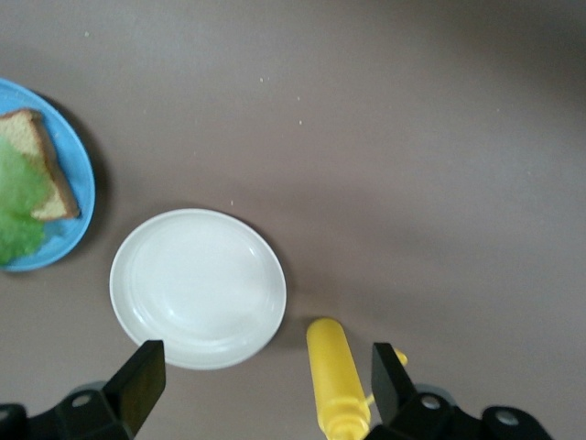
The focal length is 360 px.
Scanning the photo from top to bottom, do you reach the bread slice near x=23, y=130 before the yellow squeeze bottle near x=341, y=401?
yes
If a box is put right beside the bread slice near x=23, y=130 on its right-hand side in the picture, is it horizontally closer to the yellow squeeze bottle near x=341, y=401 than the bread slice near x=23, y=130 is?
yes
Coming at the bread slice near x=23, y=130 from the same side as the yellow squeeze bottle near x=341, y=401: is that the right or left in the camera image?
right
